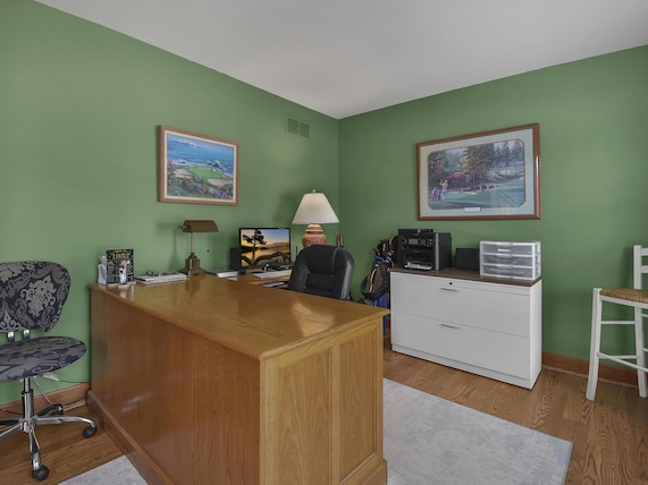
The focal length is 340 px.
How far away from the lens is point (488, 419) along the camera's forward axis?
7.18 feet

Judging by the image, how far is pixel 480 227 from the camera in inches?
132

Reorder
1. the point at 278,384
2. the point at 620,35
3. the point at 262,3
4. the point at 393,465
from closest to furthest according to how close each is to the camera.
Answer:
1. the point at 278,384
2. the point at 393,465
3. the point at 262,3
4. the point at 620,35

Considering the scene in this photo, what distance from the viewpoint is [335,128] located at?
438 centimetres

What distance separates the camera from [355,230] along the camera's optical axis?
426 cm

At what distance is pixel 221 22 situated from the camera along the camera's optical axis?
2265mm

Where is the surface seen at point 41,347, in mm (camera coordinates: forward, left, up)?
(1781, 1535, -570)

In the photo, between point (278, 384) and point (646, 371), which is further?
point (646, 371)

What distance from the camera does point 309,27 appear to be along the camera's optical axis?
7.68ft

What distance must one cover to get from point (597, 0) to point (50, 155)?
3502 mm

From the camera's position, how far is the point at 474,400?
2445 millimetres

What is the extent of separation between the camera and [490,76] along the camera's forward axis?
3.16 meters

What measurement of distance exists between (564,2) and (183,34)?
2.50 metres

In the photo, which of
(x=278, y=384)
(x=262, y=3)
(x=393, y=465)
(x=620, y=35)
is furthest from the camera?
(x=620, y=35)

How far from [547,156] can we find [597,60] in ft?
2.58

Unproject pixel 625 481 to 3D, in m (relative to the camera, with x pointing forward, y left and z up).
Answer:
(1.66, -1.42, -1.13)

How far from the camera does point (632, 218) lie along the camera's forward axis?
2.68 m

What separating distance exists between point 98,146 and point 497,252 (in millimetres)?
3160

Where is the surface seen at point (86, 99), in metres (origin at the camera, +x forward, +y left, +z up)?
(2.23, 1.61, 0.97)

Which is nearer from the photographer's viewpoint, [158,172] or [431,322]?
[158,172]

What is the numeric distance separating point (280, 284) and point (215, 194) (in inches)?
39.3

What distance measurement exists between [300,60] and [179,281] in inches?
79.7

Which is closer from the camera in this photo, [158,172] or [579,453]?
[579,453]
